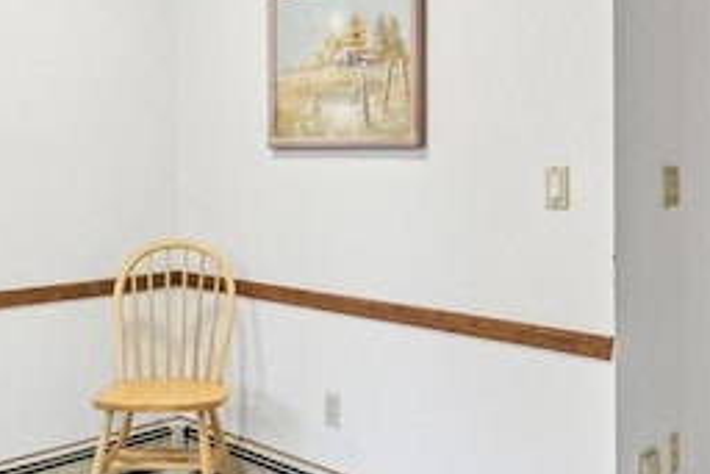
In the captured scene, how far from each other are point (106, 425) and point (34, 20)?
1.49 metres

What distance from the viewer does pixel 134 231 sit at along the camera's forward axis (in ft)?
11.7

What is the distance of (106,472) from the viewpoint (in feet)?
10.3

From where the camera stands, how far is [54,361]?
10.9ft

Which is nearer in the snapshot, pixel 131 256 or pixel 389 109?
pixel 389 109

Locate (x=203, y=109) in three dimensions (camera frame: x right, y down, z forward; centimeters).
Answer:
(-62, -53, 358)

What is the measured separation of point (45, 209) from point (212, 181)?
663 millimetres

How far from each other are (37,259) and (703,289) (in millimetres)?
2309

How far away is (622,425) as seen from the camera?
8.15 ft

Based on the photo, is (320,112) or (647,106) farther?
(320,112)

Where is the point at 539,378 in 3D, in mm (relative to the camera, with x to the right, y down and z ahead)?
(518, 393, 2609)

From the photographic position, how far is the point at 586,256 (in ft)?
8.12

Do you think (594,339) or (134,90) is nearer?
(594,339)

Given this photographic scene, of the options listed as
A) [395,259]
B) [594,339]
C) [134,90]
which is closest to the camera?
[594,339]

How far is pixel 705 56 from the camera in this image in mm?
2851

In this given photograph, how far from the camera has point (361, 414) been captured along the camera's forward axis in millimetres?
3096

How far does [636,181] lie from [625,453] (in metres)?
0.73

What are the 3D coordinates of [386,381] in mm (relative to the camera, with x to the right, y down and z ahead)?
(99, 468, 3008)

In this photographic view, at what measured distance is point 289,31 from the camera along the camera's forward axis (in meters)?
3.18

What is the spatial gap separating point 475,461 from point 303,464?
77 centimetres

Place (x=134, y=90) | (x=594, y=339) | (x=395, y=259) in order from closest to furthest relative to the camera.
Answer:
(x=594, y=339)
(x=395, y=259)
(x=134, y=90)

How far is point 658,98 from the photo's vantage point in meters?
2.61

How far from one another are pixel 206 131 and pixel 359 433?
1.34m
